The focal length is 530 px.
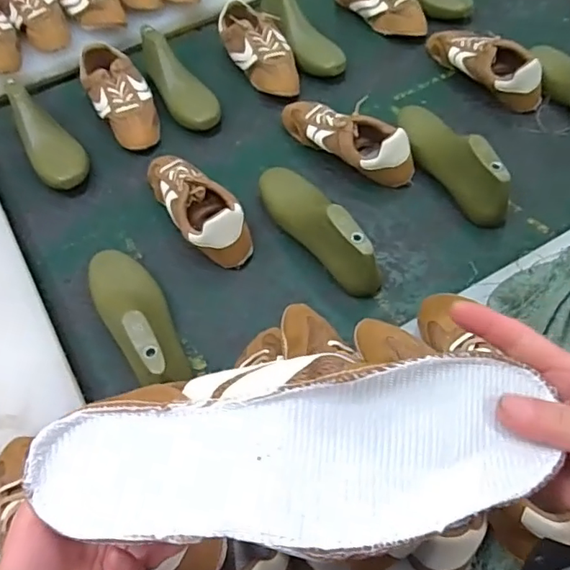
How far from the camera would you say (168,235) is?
2.764 feet

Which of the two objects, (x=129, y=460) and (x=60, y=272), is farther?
(x=60, y=272)

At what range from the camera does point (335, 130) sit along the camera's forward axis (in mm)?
873

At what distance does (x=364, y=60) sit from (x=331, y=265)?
54.3 cm

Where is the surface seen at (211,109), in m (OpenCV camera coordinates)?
(-0.130, -0.310, 0.981)

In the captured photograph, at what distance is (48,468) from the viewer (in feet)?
0.868

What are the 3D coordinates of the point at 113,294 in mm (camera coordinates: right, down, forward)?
(-234, 14, 729)

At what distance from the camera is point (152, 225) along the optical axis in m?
0.863

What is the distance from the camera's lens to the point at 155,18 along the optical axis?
3.730ft

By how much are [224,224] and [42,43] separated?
0.660m

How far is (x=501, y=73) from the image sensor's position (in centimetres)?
98.2

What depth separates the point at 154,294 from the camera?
0.743 m

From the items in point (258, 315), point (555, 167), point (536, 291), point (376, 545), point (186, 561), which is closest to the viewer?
point (376, 545)

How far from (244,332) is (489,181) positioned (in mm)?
407

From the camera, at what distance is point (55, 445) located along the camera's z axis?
10.48 inches

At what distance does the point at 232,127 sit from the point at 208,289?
1.199 feet

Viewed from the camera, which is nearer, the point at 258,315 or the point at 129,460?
the point at 129,460

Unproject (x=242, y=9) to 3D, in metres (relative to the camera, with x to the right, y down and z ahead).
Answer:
(-0.081, -0.530, 1.080)

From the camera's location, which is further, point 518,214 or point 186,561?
point 518,214

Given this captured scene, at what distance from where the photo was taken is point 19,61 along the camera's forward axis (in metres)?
1.067

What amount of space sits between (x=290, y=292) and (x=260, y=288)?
0.046 m

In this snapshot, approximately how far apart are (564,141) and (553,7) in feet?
1.432

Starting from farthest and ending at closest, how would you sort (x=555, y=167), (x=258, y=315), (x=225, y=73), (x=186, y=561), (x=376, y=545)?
(x=225, y=73)
(x=555, y=167)
(x=258, y=315)
(x=186, y=561)
(x=376, y=545)
